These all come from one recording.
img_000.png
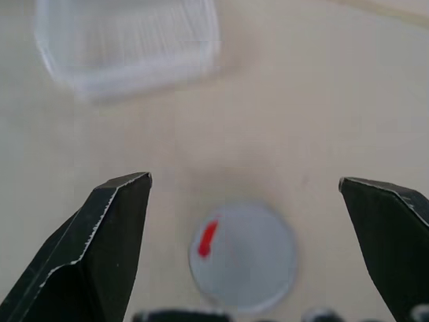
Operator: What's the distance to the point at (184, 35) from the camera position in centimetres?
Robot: 22.9 cm
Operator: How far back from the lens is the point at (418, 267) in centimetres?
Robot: 6.7 cm
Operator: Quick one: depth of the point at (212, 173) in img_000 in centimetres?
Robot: 17.2 cm
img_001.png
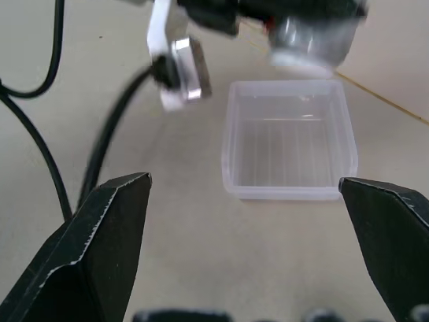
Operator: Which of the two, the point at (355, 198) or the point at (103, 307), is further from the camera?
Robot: The point at (355, 198)
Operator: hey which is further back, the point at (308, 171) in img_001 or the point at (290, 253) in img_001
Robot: The point at (308, 171) in img_001
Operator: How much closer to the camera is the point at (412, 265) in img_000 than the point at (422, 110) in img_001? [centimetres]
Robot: 22.8 cm
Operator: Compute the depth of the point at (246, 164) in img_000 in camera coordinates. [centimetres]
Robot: 17.6 cm
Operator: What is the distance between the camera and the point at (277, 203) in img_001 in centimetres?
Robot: 26.1 cm
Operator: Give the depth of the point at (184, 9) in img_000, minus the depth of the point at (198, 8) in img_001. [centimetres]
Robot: 7.0 cm
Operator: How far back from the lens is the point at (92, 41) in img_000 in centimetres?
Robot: 22.9 cm
